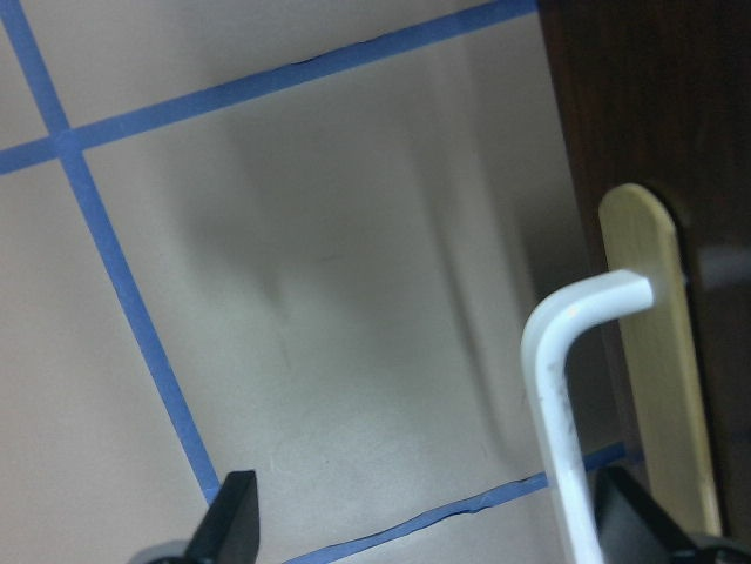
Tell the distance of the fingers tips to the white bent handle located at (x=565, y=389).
2.0 inches, roughly.

